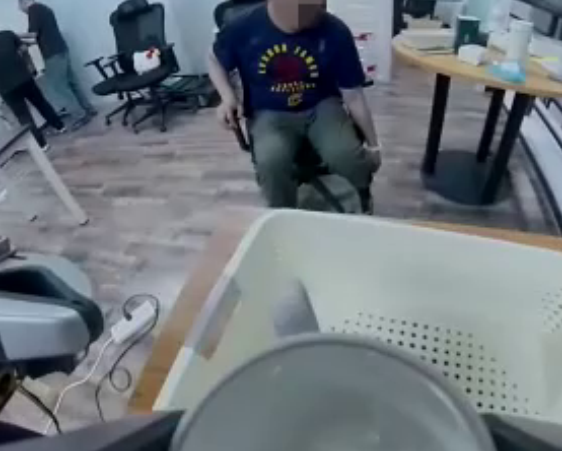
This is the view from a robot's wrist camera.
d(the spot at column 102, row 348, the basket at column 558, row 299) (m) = 1.618
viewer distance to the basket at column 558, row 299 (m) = 0.229
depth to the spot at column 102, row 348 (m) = 1.281
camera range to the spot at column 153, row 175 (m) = 2.279
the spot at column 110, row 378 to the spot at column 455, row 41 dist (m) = 2.045
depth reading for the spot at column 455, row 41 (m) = 1.066
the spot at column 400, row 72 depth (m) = 3.066
